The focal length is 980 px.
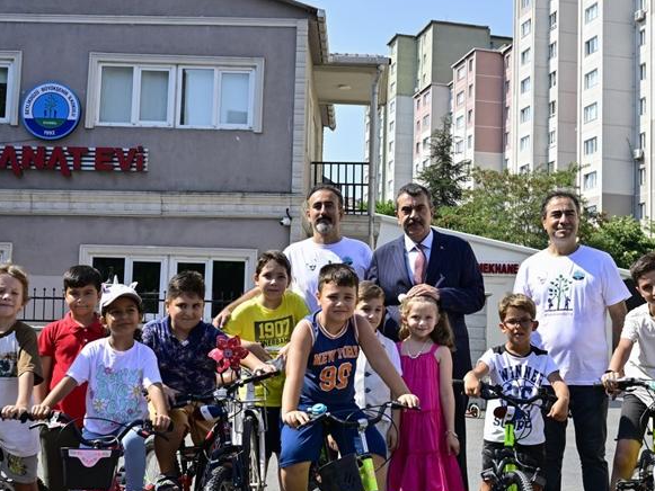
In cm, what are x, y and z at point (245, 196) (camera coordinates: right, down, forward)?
(-155, -92, 1876)

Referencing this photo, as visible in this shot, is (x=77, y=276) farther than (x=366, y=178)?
No

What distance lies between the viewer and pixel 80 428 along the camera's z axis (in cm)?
543

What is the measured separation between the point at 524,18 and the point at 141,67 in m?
65.0

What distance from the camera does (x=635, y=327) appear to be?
567cm

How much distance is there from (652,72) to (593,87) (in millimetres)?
5774

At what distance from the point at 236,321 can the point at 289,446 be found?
4.76ft

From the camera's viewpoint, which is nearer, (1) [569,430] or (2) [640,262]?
(2) [640,262]

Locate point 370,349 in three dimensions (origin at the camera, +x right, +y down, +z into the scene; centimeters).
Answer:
(23, 56, 528)

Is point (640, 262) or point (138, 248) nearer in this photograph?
point (640, 262)

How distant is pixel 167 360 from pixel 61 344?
2.01ft

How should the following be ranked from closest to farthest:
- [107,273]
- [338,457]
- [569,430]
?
[338,457]
[569,430]
[107,273]

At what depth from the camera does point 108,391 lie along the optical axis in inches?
208

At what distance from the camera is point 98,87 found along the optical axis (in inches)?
761

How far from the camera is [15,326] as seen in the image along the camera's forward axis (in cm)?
562

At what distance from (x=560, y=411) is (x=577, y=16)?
72.6 meters

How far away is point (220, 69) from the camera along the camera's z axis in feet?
63.2

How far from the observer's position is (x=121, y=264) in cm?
1908

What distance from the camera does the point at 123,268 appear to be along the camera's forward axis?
750 inches

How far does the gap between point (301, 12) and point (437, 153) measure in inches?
1787

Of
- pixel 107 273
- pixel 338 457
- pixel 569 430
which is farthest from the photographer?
pixel 107 273

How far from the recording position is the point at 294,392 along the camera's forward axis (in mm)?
5049

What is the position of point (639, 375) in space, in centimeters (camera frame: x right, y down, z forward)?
(186, 77, 570)
